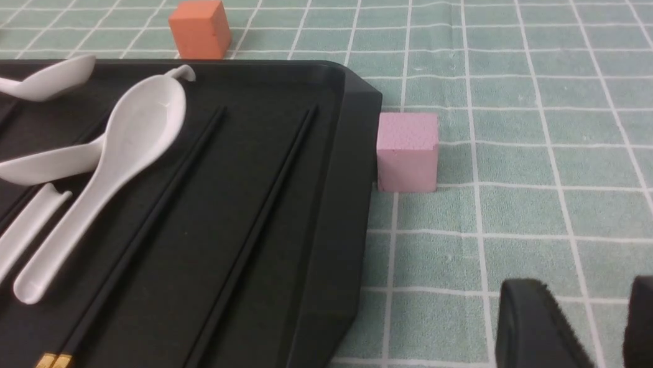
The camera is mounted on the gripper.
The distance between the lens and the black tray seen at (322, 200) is 30.8 cm.
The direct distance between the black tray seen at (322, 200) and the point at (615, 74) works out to 25.1 cm.
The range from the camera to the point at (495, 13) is 49.9 cm.
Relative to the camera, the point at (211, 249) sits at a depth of 32.2 cm.
